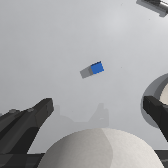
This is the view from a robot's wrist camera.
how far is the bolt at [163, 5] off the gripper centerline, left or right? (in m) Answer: right: 0.147
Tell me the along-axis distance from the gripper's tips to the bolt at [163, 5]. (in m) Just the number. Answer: 0.178
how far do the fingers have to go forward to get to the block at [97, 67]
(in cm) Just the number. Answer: 16.1
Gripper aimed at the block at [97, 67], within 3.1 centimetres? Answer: Yes.
